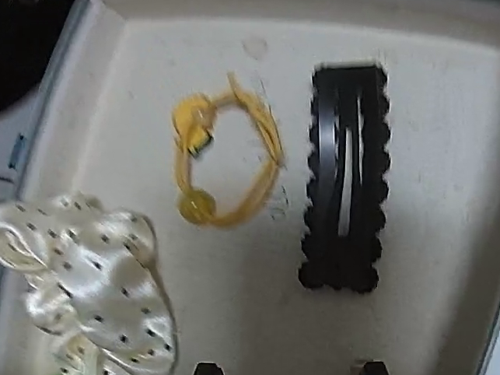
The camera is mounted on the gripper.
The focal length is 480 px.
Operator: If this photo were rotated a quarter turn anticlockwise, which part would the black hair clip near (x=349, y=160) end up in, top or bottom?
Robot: Top
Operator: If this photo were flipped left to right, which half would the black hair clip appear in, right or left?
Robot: Left
